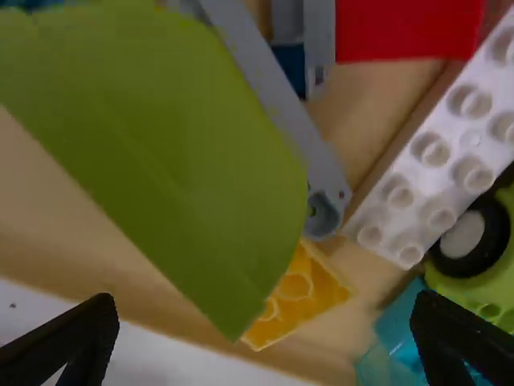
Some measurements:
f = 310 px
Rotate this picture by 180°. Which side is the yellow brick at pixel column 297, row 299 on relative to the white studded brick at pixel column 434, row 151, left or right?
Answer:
Right
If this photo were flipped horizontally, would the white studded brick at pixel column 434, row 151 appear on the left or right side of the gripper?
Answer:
Left
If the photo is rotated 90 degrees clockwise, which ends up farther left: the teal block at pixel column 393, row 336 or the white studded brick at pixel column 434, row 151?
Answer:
The teal block
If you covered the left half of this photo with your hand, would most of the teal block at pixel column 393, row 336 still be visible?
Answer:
Yes
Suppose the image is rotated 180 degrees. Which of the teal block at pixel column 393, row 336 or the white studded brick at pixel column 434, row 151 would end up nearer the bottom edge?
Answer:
The white studded brick
